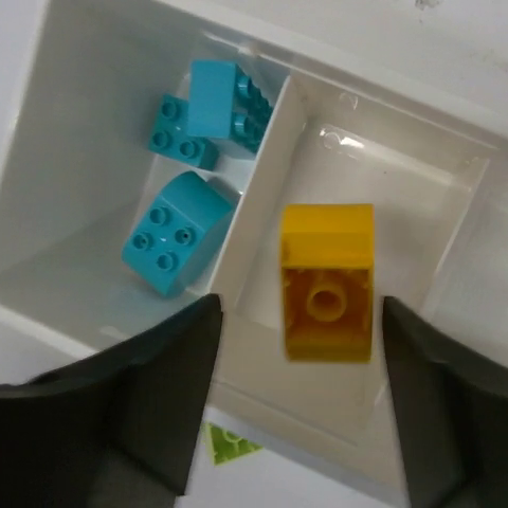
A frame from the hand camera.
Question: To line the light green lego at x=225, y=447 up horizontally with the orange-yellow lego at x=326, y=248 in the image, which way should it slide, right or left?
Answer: Right

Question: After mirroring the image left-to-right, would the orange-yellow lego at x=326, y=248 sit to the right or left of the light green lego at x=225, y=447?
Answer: Left

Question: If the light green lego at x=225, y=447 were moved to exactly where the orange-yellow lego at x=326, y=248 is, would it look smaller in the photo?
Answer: No

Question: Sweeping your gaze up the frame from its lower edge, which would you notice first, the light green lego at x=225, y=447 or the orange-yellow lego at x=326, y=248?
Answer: The light green lego

